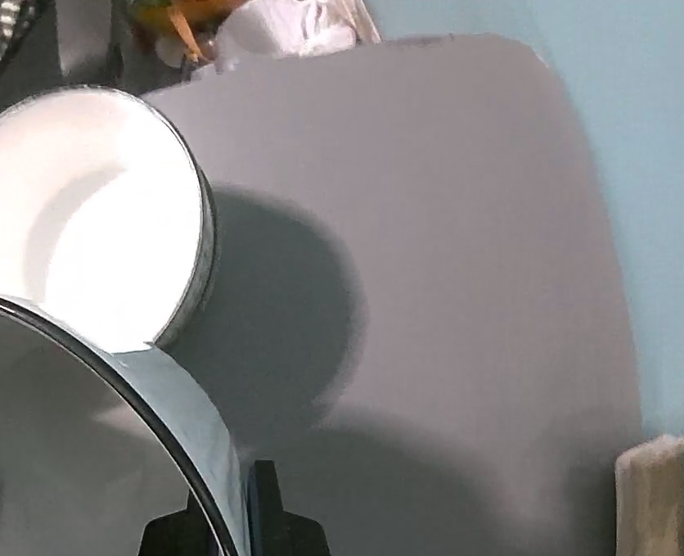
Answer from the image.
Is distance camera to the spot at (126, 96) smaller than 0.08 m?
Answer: No.
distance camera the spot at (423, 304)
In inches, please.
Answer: 8.8 in, roughly.
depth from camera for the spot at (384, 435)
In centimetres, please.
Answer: The depth is 21.5 cm.
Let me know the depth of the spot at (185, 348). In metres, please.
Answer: The spot at (185, 348) sits about 0.217 m away.
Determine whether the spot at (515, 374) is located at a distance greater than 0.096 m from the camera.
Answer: Yes.
